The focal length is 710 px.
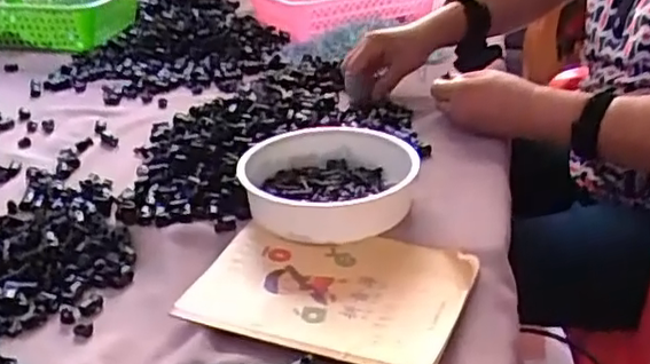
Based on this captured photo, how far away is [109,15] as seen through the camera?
1.15 m

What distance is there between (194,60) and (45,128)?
9.79 inches

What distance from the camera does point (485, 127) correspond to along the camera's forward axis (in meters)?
0.77

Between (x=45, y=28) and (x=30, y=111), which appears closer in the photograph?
(x=30, y=111)

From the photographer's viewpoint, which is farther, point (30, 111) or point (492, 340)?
point (30, 111)

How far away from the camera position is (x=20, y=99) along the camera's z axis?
0.94 metres

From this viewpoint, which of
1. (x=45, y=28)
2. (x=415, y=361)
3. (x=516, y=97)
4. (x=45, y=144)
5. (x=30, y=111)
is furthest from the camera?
(x=45, y=28)

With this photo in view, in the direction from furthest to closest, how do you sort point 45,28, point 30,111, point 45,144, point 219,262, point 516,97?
point 45,28, point 30,111, point 45,144, point 516,97, point 219,262

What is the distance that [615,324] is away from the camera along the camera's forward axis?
2.618 feet

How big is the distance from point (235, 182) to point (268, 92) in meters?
0.22

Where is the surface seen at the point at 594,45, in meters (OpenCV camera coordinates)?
(0.344, -0.175, 0.904)

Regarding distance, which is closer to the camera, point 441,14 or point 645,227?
point 645,227

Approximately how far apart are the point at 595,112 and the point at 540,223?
16.9cm

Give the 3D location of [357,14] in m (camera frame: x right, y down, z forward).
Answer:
(0.053, -0.276, 1.171)

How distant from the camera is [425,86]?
0.97 meters

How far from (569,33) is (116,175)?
200.9 cm

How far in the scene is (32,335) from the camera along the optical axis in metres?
0.55

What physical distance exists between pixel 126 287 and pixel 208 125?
0.737 feet

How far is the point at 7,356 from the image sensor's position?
52.4 cm

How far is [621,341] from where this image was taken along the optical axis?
0.76 m

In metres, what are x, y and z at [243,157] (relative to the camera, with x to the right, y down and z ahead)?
(-0.077, -0.023, 0.673)

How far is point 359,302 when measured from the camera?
1.816ft

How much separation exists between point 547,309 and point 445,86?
10.94 inches
